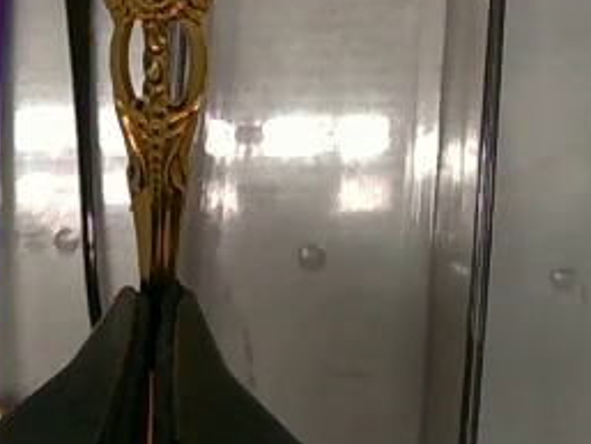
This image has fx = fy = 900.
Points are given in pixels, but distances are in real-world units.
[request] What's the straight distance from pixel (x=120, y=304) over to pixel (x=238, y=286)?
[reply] 15.8 cm.
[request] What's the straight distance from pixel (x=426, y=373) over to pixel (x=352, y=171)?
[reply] 6.8 cm.
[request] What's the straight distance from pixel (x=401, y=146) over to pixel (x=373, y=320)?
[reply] 5.6 cm.
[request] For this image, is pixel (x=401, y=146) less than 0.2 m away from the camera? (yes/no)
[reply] No.
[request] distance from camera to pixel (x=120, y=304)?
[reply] 13.1 cm.
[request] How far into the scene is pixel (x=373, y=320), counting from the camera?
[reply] 29.0 cm.
